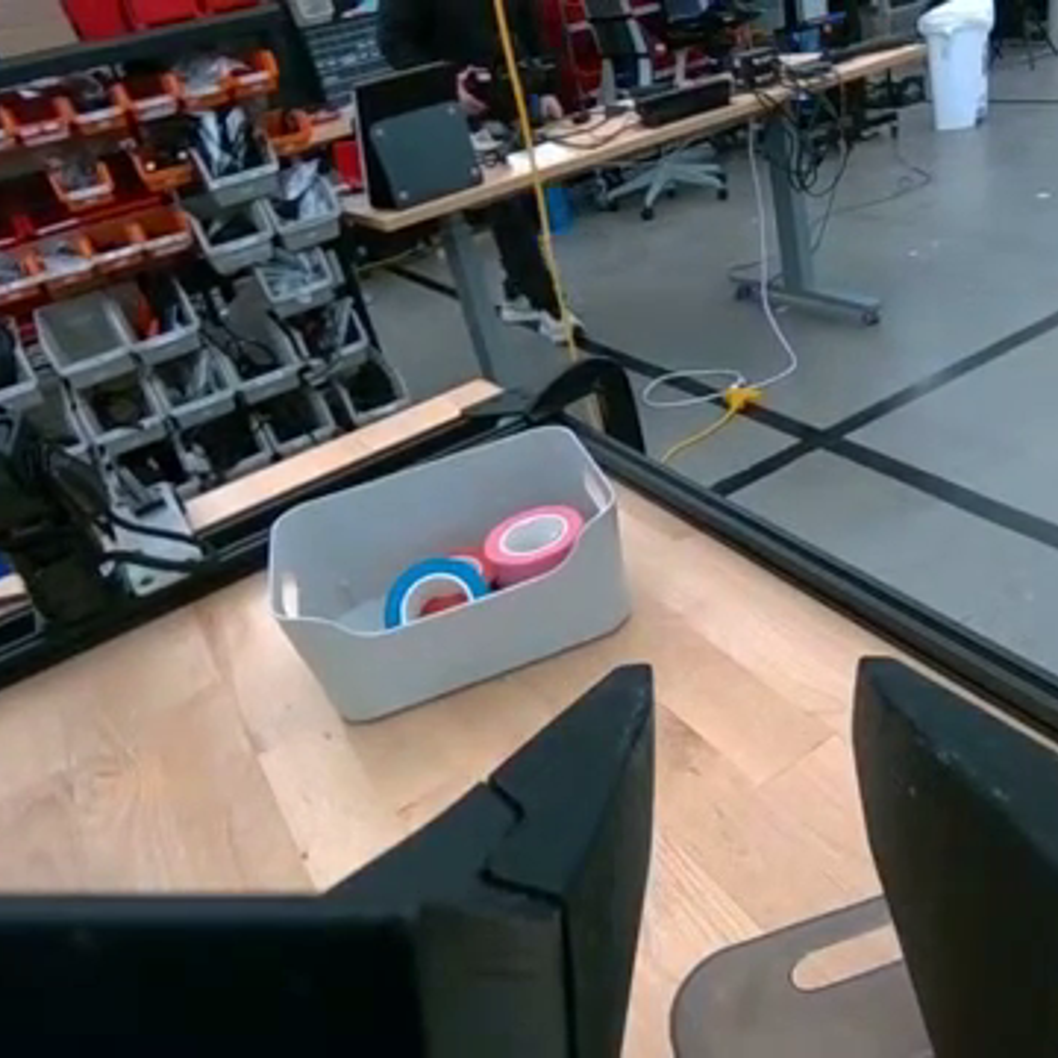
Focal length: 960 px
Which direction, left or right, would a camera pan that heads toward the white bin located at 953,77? right
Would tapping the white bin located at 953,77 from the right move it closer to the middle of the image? yes
